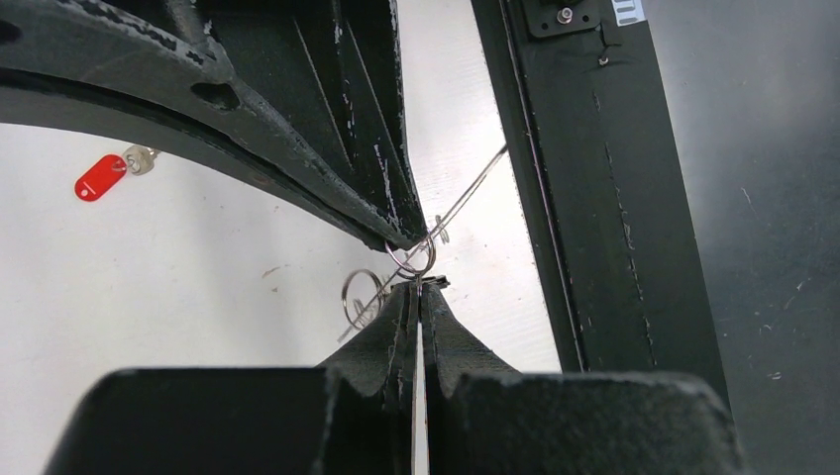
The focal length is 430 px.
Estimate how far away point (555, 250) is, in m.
0.399
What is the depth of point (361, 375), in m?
0.072
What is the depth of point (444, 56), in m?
0.389
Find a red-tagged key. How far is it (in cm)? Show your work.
Position in the image: (106, 172)
Endpoints: (78, 197), (122, 158)
Size in pixels = √((122 − 78)² + (197 − 158)²) = 59 px
True size ≈ 5.0 cm
Depth = focal length × true size ÷ size in pixels = 430 × 5.0 ÷ 59 = 36.4 cm
